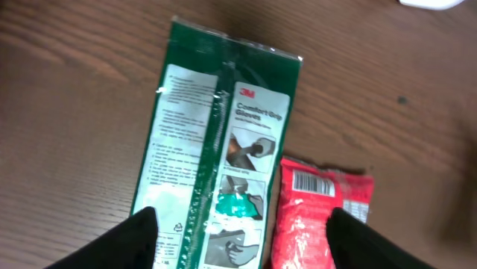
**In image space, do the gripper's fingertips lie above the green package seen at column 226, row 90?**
no

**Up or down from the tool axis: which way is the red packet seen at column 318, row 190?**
down

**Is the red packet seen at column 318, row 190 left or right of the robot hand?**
right

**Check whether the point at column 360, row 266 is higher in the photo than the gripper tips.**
no

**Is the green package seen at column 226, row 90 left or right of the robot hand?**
left

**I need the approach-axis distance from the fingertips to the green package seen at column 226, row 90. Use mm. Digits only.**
167

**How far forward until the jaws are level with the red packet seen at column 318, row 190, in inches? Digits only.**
4.8

